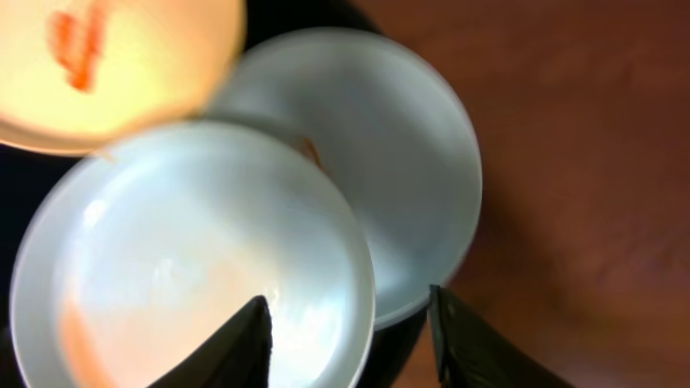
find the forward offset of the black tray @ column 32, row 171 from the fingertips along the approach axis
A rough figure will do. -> Approx. 5 inches.
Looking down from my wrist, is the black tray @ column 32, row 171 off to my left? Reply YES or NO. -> YES.
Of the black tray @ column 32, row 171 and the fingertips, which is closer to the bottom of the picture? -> The fingertips.
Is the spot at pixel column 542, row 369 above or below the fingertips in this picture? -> Below.
